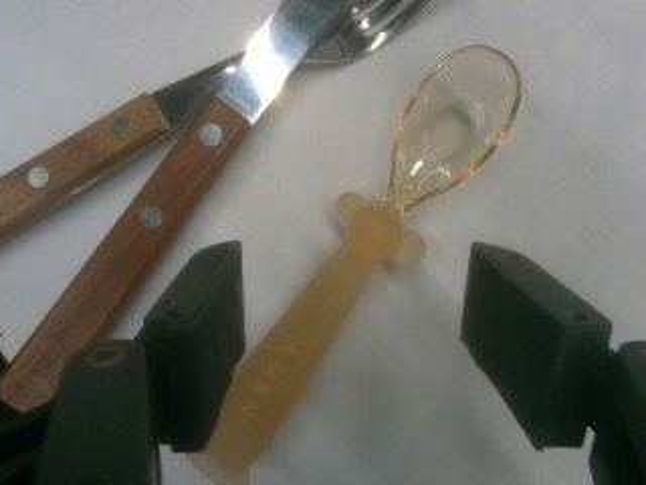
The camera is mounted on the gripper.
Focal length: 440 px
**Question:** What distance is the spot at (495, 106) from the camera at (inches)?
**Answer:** 5.2

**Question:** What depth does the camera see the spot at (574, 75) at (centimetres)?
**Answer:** 13.2

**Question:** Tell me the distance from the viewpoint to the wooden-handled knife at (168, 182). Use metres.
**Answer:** 0.116

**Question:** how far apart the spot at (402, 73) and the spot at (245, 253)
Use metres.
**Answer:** 0.072

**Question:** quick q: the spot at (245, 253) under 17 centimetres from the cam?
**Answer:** Yes.

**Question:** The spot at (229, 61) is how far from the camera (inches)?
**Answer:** 4.9

